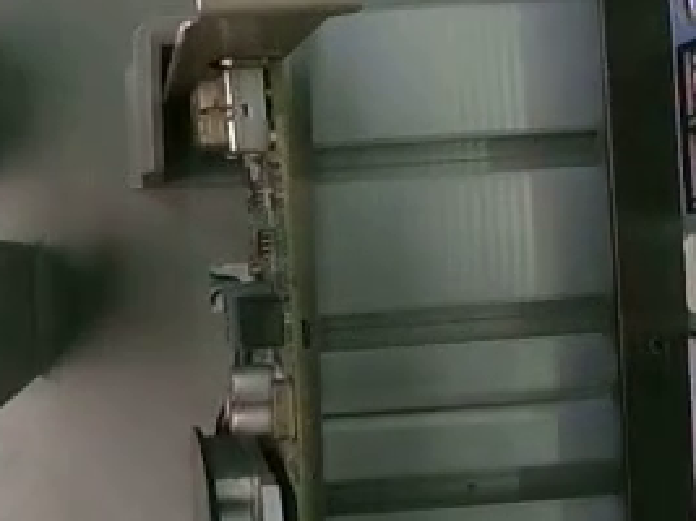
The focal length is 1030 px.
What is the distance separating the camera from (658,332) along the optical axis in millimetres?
242

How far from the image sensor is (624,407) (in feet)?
0.803

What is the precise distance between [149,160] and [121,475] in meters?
0.080

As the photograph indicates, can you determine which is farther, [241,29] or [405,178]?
[405,178]

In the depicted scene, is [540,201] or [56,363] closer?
[56,363]

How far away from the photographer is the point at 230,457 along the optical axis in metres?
0.171

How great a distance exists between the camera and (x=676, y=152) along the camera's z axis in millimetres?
240

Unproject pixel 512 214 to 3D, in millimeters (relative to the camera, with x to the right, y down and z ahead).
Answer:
(38, -11, 251)

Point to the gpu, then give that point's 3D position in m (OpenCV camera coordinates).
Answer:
(272, 425), at (-0.013, 0.027, 0.168)

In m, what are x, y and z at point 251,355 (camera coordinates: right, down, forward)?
(-0.017, 0.016, 0.174)

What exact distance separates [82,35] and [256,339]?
0.333ft

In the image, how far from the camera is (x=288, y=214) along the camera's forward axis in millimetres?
161

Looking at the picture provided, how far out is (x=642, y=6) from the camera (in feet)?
0.783

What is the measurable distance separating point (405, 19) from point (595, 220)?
0.065m

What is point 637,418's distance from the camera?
243 mm

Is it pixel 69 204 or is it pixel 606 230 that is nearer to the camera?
pixel 69 204

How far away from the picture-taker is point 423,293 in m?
0.249

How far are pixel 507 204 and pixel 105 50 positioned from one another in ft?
0.330
